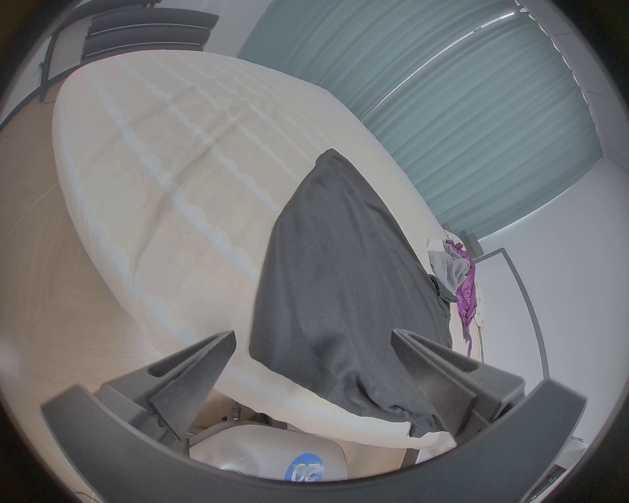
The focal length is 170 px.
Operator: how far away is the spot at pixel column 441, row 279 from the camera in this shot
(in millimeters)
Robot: 484 mm.
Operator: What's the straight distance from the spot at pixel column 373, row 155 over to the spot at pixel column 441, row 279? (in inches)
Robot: 22.4 in.
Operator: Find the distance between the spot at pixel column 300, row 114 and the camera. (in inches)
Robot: 14.7 in.
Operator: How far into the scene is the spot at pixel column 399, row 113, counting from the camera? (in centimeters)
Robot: 110.9 cm.
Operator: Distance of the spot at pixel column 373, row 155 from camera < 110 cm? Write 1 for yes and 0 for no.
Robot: 1
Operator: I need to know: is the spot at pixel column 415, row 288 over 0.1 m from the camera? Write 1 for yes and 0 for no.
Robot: 1
